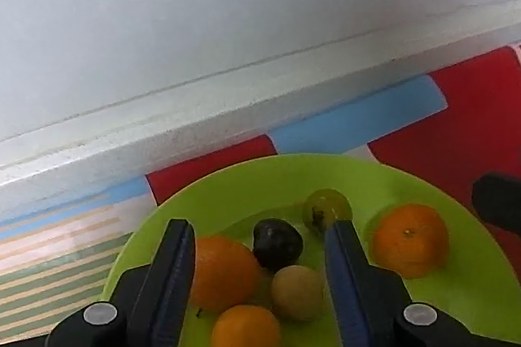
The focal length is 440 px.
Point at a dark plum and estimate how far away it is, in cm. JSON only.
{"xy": [278, 244], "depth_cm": 22.2}
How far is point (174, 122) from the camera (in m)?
0.269
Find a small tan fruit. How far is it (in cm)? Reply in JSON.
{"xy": [298, 292], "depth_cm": 20.3}
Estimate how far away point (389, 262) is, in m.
0.213
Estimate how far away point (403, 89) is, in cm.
34.2
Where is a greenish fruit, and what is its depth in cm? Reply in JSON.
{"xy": [326, 208], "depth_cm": 23.8}
